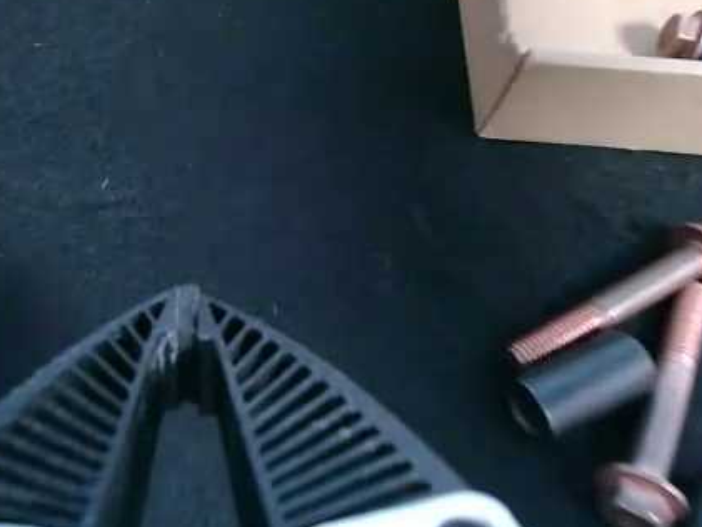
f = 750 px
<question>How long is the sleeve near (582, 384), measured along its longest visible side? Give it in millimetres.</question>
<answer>35 mm</answer>
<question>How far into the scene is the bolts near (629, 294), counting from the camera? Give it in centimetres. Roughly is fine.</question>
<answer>20 cm</answer>
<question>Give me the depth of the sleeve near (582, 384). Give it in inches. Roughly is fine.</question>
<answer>7 in</answer>
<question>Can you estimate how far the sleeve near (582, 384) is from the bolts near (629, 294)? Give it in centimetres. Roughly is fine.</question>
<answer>3 cm</answer>
